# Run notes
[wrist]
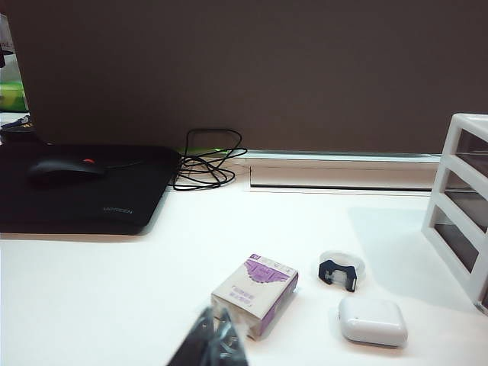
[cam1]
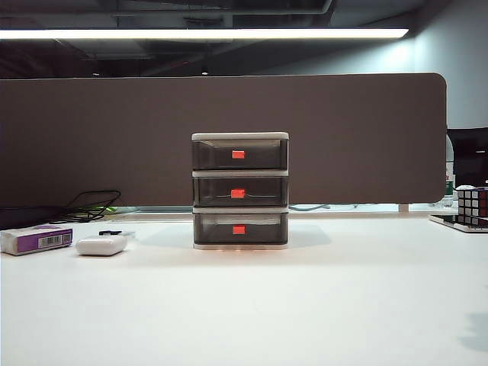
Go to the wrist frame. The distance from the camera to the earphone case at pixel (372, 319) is 30.2 centimetres.
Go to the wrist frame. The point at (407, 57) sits 60.5 centimetres from the camera.
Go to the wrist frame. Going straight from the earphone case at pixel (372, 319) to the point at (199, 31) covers 52.1 centimetres.
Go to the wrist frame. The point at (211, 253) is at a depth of 42.1 centimetres.
